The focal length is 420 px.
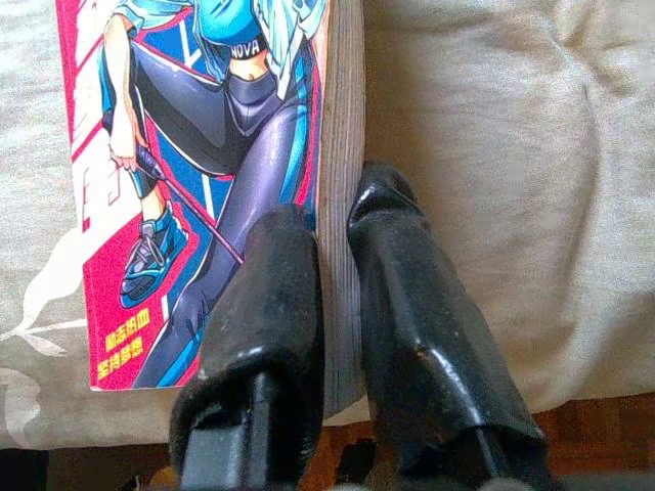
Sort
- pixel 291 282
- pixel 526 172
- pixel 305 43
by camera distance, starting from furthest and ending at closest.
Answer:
pixel 526 172 → pixel 305 43 → pixel 291 282

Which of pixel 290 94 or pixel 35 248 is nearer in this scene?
pixel 290 94

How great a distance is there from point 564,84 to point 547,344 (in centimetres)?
8.9

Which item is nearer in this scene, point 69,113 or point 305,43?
point 305,43

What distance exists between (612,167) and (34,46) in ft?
0.748

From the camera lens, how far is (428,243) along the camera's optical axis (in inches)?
2.80

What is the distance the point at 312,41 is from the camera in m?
0.104

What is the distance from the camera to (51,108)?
17.2cm

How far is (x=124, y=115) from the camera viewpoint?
6.36 inches

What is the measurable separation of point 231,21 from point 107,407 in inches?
6.64

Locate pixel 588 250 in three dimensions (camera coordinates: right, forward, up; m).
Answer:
(0.089, 0.135, -0.003)

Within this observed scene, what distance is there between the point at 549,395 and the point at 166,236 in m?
0.155

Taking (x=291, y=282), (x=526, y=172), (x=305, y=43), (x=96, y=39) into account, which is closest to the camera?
(x=291, y=282)

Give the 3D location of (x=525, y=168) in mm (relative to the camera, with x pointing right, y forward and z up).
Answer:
(68, 136, 24)

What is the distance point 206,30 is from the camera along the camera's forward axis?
0.439 feet

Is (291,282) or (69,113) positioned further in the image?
(69,113)

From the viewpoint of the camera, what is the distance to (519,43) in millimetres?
136

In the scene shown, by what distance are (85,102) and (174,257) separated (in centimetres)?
8.1

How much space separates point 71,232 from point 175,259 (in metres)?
0.056

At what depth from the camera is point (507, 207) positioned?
137mm

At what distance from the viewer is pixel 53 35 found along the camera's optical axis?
0.562 ft

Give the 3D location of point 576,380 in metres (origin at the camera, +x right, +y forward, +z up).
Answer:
(0.095, 0.150, -0.052)

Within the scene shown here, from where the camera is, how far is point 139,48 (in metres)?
0.153
